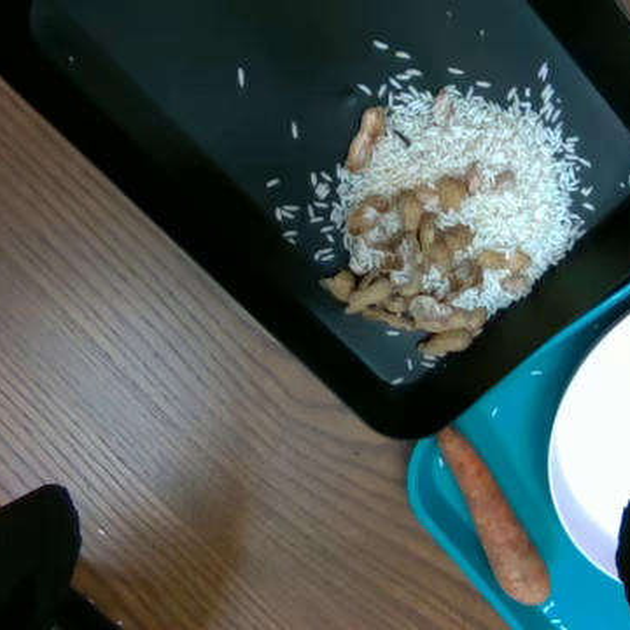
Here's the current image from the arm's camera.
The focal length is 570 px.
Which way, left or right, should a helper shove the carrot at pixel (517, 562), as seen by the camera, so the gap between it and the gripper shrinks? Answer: left
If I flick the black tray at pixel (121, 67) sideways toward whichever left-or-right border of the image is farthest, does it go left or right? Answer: right
